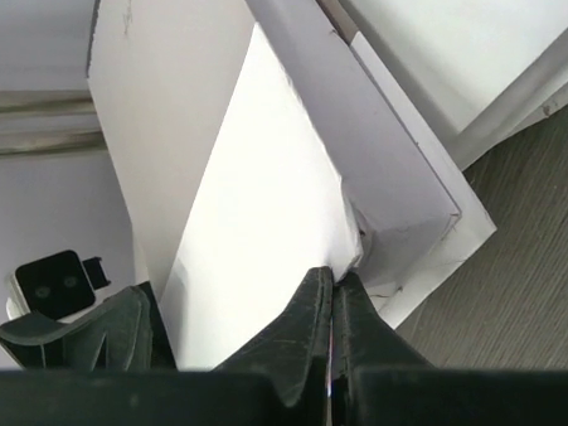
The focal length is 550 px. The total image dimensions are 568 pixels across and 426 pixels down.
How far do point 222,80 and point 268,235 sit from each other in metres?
0.060

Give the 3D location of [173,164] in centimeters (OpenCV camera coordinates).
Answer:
(-4.7, -2.1, 24.5)

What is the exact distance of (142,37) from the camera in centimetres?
26.4

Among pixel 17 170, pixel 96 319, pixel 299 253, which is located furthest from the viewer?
pixel 17 170

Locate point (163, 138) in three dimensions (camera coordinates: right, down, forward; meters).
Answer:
(-0.054, -0.034, 0.254)

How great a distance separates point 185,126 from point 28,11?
0.414 meters

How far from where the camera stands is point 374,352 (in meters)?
0.086

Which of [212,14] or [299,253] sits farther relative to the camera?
[212,14]

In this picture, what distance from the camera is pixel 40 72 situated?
58.7 centimetres

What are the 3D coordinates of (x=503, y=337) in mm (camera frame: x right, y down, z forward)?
(123, 70, 294)

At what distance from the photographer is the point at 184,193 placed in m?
0.237

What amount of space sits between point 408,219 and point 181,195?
0.131m

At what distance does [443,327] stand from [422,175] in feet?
0.709

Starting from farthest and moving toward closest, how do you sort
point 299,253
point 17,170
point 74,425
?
point 17,170 → point 299,253 → point 74,425

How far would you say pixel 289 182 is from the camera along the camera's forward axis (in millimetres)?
157

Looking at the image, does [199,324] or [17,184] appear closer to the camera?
[199,324]

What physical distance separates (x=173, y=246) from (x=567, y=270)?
189mm

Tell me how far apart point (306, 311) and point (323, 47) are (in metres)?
0.095

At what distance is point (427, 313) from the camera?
344mm

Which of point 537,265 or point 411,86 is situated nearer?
point 411,86

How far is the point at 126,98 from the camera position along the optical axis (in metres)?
0.298

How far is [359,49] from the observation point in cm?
17.2

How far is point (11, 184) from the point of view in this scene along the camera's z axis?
64.1cm
